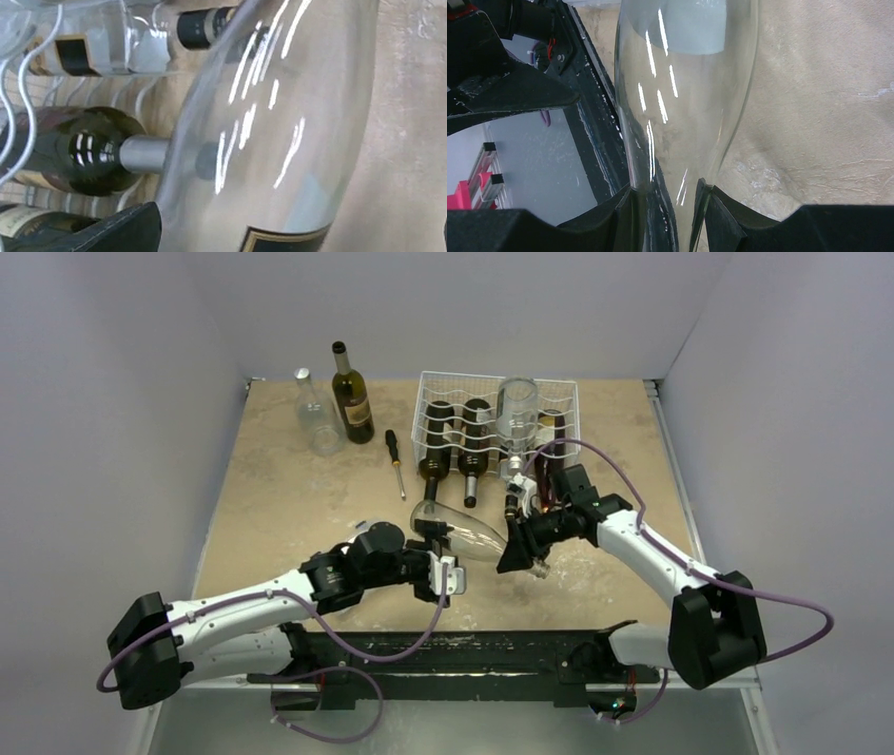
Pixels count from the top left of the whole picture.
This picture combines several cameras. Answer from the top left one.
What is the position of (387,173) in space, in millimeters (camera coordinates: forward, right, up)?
(285, 101, -29)

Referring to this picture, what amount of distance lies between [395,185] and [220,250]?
13.9 cm

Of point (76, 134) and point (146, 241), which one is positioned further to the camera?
point (76, 134)

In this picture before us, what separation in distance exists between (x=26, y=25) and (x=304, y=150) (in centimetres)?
26.1

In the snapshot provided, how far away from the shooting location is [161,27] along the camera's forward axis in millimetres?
373

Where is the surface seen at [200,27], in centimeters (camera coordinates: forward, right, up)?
(34.7, -1.4, 6.8)

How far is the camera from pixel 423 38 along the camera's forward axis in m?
0.29

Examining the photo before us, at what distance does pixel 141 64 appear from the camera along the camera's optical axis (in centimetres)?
38.5

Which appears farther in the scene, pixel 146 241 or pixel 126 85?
pixel 126 85

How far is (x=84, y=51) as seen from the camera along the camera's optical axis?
1.355 ft

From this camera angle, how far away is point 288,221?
0.19 m

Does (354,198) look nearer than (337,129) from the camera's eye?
No

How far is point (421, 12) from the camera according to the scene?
290mm

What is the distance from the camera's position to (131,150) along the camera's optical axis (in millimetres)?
370

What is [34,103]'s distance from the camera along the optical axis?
0.54m

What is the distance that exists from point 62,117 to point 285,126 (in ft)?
0.93

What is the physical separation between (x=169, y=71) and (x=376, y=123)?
0.17m
